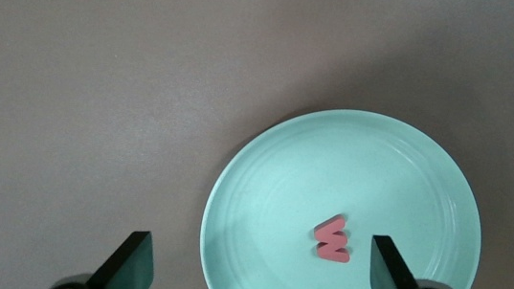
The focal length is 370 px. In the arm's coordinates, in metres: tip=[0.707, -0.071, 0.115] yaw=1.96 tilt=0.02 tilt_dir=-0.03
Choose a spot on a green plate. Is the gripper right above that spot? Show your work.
Green plate: pixel (264, 195)
Spot straight below the gripper: (273, 180)
Gap right in the image ≈ -0.007 m
Gap up in the image ≈ -0.011 m
Image right, in the arm's axes = (cos(yaw), sin(yaw)) = (cos(1.96), sin(1.96)) = (-0.379, 0.925)
Image up, in the arm's axes = (-sin(yaw), cos(yaw)) = (-0.925, -0.379)
Move = gap right * image right + gap up * image up = -0.007 * (-0.379, 0.925) + (-0.011) * (-0.925, -0.379) = (0.013, -0.002) m
Goal = tip + move = (0.707, -0.071) + (0.013, -0.002) = (0.720, -0.073) m
Length of the move = sqrt(0.013^2 + (-0.002)^2) = 0.013 m
Lined up (within 0.02 m)? 0.013 < 0.02, so yes
